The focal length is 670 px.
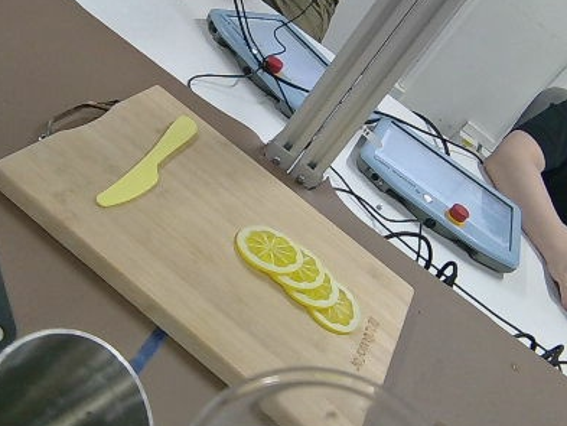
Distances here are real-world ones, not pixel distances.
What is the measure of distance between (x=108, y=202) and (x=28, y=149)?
7.4 centimetres

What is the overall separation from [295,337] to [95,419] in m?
0.348

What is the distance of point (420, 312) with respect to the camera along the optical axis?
670mm

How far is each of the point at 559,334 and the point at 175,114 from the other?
2.289 ft

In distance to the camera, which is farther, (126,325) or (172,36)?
(172,36)

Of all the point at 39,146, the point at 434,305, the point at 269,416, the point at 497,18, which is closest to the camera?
the point at 269,416

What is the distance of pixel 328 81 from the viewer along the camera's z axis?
64.4cm

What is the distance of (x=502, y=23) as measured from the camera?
2388 millimetres

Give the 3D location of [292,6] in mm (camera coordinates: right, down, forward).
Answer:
(20, -479, 1523)

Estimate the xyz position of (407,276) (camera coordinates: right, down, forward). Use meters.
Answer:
(0.127, 0.065, 0.700)

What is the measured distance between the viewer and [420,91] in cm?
259.7

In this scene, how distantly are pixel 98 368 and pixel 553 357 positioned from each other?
0.739m

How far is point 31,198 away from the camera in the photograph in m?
0.468

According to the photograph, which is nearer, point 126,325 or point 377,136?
point 126,325

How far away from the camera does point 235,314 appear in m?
0.501

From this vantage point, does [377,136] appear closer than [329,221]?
No

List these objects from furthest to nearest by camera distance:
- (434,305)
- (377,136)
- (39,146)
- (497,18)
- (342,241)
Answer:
(497,18) → (377,136) → (434,305) → (342,241) → (39,146)

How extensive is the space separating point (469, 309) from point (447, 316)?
4.3 cm

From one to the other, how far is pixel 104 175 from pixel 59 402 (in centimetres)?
36.5

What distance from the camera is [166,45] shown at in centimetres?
100.1

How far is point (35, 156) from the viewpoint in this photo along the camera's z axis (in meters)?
0.496

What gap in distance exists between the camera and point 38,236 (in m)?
0.470

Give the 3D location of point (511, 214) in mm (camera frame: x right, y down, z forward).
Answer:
(390, 1, 1172)
